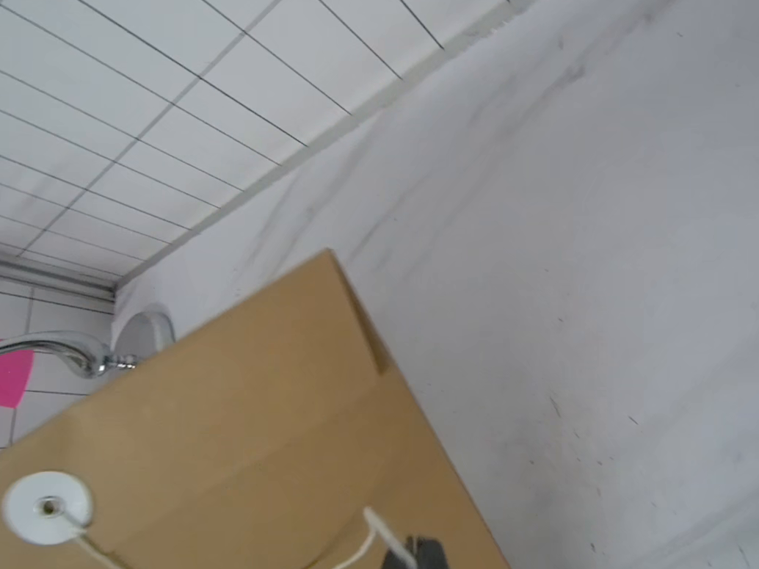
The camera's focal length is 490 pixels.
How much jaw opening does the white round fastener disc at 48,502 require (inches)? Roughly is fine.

About 1 inch across.

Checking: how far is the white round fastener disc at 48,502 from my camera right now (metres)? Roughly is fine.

Somewhere near 0.16 metres.

